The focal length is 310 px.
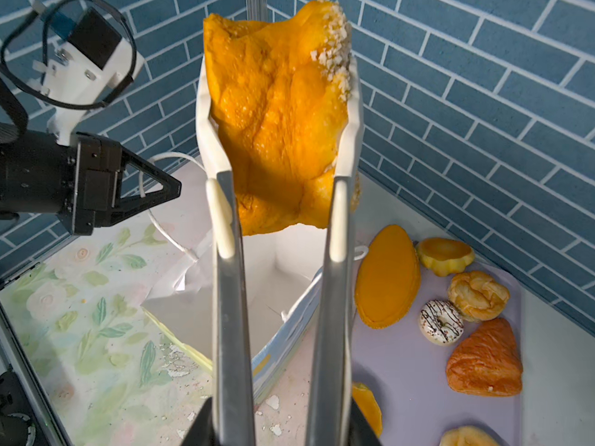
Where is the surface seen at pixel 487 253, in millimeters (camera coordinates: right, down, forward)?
(372, 58, 647)

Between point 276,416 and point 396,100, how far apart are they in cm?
54.4

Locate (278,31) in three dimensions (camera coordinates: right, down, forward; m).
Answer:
(-0.008, -0.074, 0.132)

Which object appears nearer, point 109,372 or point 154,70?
point 109,372

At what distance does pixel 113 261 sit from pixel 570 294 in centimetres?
82.4

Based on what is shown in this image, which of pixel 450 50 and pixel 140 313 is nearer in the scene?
pixel 450 50

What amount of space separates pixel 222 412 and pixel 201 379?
19.09 inches

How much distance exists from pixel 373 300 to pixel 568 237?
12.44 inches

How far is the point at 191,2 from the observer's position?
0.579 meters

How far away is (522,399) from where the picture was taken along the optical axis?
0.508 m

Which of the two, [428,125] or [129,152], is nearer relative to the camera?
[129,152]

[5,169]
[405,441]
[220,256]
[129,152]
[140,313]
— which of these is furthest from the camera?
[140,313]

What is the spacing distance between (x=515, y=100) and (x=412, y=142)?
6.96 inches

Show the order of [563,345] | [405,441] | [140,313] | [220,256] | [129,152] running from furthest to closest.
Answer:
[563,345]
[140,313]
[405,441]
[129,152]
[220,256]

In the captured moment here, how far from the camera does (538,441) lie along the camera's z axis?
0.481 meters

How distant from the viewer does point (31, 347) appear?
1.602 ft

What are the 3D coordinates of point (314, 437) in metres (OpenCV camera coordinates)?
(0.003, 0.041, 0.063)

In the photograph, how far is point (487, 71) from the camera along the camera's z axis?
0.471 metres

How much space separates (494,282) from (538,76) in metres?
0.296

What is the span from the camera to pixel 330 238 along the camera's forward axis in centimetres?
8.8

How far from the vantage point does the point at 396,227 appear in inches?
22.20

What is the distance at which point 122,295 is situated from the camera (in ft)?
1.760

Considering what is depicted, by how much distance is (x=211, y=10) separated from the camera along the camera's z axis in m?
0.622
